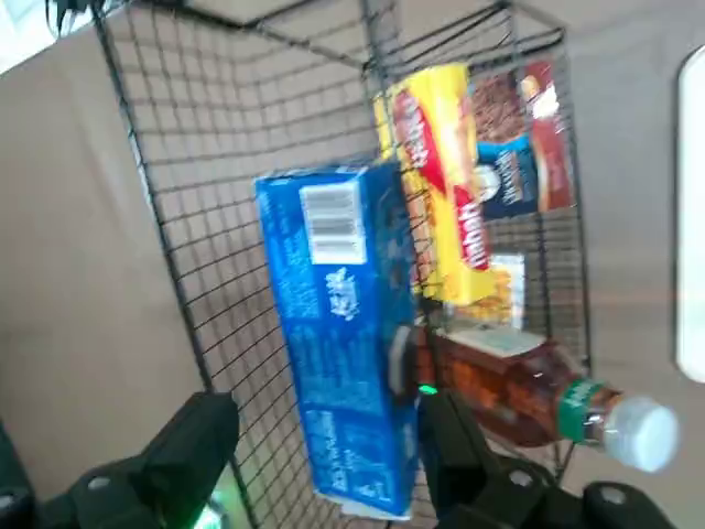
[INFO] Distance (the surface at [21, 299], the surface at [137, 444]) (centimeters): 45.2
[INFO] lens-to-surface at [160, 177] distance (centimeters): 74.6
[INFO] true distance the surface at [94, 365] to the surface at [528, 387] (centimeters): 102.0
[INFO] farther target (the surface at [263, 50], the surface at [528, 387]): surface at [263, 50]
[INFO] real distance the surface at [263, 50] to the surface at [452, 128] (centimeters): 39.4
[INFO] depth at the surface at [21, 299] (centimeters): 102.7
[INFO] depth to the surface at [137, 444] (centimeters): 101.8
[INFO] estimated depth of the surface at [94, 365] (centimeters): 99.1
